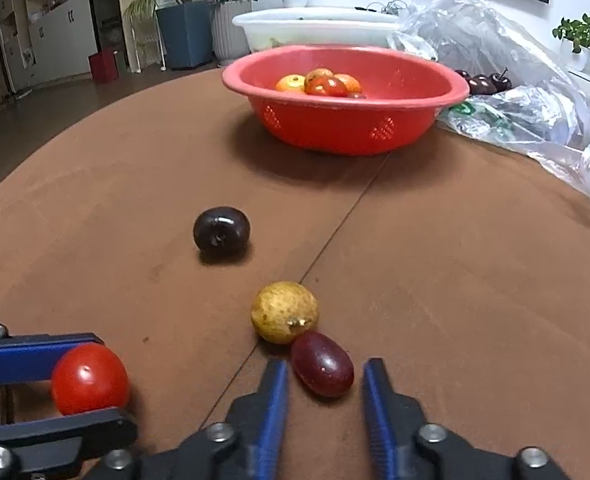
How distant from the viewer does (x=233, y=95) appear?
0.366 metres

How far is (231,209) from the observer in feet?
0.561

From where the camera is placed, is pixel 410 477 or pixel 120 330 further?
pixel 120 330

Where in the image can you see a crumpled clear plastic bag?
(518, 89)

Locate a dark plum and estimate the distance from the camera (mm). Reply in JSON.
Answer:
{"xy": [221, 227], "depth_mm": 163}

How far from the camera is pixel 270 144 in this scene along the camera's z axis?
0.268 m

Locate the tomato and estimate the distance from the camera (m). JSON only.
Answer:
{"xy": [88, 379], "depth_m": 0.091}

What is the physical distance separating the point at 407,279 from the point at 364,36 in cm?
28.4

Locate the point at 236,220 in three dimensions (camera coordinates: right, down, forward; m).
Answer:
(-0.029, -0.010, 0.166)

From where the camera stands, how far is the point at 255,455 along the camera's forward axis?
68 millimetres

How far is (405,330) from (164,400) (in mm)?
106

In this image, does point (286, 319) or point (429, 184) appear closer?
point (286, 319)

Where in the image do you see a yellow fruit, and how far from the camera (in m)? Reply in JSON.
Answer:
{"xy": [283, 312], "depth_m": 0.123}

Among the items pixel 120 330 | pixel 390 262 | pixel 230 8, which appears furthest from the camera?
pixel 230 8

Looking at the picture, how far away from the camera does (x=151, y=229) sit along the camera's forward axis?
0.198 metres

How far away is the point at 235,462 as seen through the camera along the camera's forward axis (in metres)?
0.066

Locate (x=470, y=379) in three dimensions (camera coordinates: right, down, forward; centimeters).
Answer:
(7.2, 5.6, 11.9)

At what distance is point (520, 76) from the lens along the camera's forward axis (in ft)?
1.017

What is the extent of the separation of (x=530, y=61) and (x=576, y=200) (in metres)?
0.170

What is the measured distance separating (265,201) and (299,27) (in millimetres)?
220

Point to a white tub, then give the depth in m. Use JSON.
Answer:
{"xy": [312, 24], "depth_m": 0.300}

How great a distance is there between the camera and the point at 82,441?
0.252ft

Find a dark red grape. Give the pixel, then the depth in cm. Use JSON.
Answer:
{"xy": [323, 363], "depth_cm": 11.4}
